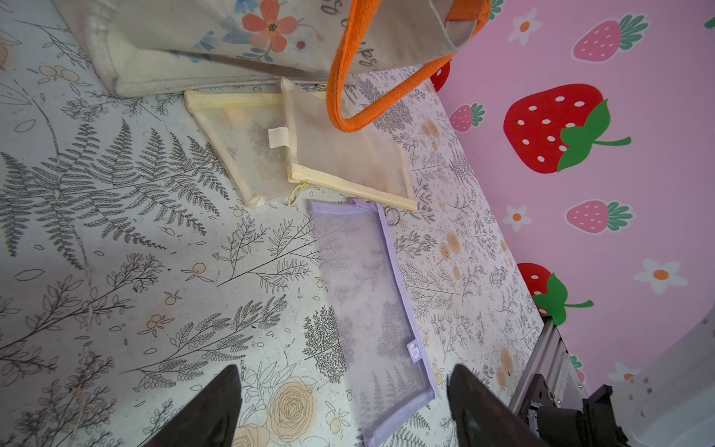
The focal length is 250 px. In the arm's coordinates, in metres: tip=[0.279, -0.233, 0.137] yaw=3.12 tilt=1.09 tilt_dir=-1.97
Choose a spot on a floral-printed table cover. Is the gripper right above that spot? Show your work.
Floral-printed table cover: pixel (160, 283)
Where the gripper would land: (249, 377)
Gap right in the image ≈ -0.072 m
Gap up in the image ≈ 0.055 m
Image right, in the arm's axes = (cos(yaw), sin(yaw)) = (cos(3.12), sin(3.12)) = (-1.000, 0.022)
Image up, in the arm's axes = (-sin(yaw), cos(yaw)) = (-0.022, -1.000)
Move = gap right * image right + gap up * image up = -0.072 * (-1.000, 0.022) + 0.055 * (-0.022, -1.000) = (0.071, -0.057) m
Target = tip + move = (0.279, -0.233) + (0.071, -0.057) = (0.350, -0.290) m
Distance to move = sqrt(0.071^2 + (-0.057)^2) = 0.091 m
Lined up (within 0.02 m)? 0.091 >= 0.02, so no
